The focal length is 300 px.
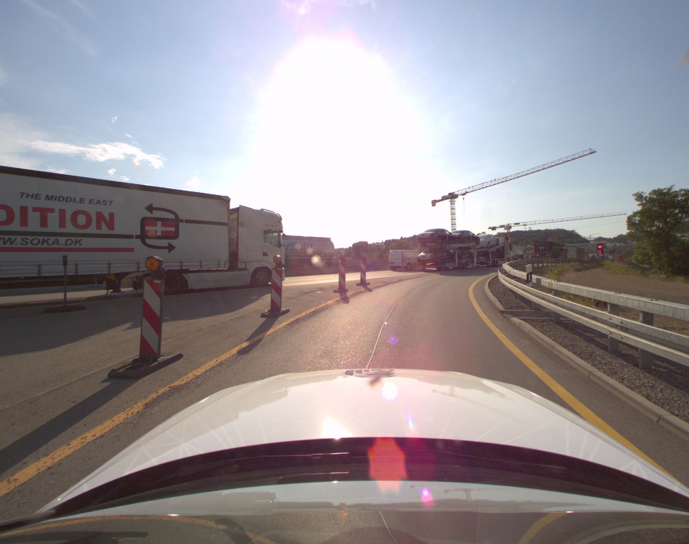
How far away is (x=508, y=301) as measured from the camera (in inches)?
350

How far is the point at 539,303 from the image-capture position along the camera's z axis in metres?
6.43

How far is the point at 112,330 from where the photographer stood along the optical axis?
253 inches

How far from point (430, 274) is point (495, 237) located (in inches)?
742

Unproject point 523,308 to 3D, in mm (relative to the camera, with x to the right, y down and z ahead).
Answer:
(4998, 988, 8114)

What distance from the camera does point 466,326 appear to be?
631 cm

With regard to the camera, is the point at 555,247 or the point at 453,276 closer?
the point at 453,276

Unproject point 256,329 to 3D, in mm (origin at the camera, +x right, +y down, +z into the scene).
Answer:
(-1826, 1188, 6622)

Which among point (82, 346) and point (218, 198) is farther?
point (218, 198)

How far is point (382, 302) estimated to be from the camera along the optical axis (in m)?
9.53

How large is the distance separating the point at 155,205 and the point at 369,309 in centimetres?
904

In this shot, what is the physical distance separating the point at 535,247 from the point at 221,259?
5765cm

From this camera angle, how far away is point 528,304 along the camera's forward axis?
8.56m

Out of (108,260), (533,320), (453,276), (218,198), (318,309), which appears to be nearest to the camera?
(533,320)

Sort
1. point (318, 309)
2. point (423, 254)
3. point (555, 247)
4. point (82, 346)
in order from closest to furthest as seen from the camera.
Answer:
point (82, 346) < point (318, 309) < point (423, 254) < point (555, 247)

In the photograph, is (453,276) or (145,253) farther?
(453,276)

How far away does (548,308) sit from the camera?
5.93 meters

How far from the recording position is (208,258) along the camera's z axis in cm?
1291

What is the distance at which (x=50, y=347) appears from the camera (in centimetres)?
535

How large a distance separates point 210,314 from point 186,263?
537 cm

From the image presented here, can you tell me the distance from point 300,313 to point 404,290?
5991 millimetres

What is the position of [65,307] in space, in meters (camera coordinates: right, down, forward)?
(-7.32, 0.90, 8.63)

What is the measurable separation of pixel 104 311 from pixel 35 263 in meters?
3.26
